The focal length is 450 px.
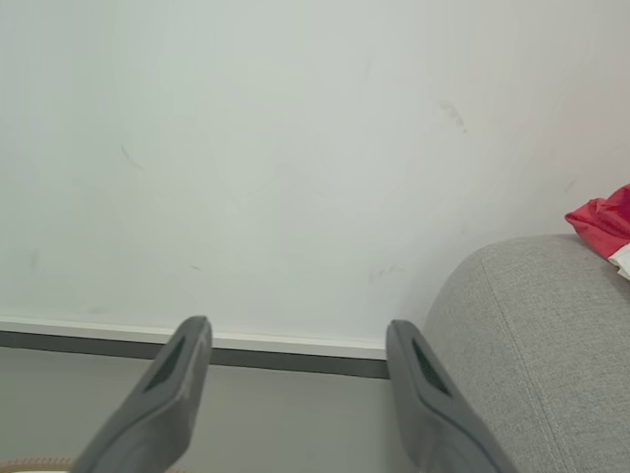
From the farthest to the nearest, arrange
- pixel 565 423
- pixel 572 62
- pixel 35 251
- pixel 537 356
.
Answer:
pixel 35 251 > pixel 572 62 > pixel 537 356 > pixel 565 423

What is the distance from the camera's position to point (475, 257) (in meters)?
0.481

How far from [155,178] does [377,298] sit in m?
0.372

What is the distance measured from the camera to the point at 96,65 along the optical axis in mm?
587

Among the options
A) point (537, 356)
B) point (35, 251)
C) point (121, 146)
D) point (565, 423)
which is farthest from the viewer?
point (35, 251)

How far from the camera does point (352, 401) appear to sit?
0.701 meters

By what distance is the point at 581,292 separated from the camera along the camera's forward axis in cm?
35.7

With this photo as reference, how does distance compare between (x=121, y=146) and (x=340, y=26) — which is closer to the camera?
(x=340, y=26)

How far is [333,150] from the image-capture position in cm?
60.1

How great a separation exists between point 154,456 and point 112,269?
714 millimetres

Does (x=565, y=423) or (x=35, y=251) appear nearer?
(x=565, y=423)

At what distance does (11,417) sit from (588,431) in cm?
79.0

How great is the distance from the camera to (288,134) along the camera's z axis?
0.598m

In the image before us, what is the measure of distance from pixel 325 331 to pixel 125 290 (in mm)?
342

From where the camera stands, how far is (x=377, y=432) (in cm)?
64.3

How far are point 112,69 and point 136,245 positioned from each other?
0.815 ft

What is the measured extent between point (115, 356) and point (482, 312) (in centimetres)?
67.4

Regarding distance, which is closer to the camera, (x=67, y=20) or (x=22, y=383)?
(x=67, y=20)

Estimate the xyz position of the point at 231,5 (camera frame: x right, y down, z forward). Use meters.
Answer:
(-0.097, -0.263, 0.546)

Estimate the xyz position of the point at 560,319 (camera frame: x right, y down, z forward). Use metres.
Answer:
(0.187, 0.063, 0.334)

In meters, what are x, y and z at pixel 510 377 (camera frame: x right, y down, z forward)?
(0.141, 0.102, 0.312)

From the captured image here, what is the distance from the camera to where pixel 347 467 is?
0.586 meters

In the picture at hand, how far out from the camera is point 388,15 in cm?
53.4
